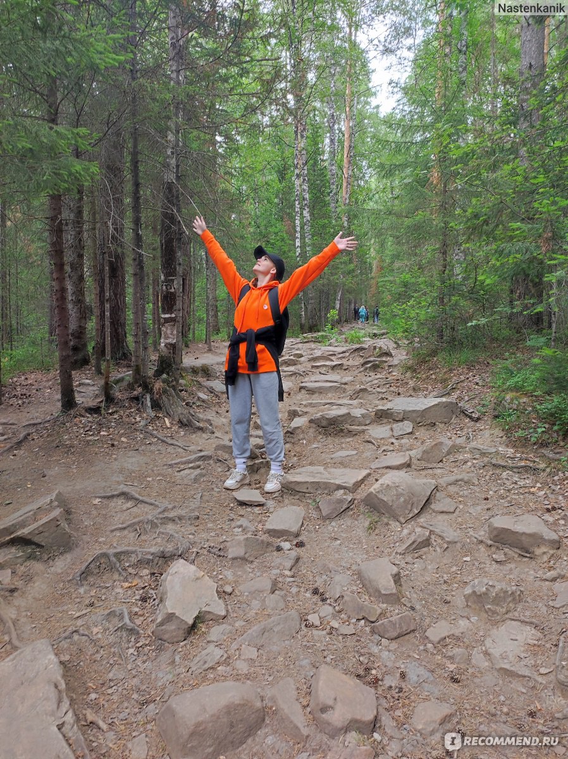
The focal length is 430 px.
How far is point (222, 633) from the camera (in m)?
2.871
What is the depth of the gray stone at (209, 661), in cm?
265.2
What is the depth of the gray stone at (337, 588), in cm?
331.4
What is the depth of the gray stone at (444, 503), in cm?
414.8
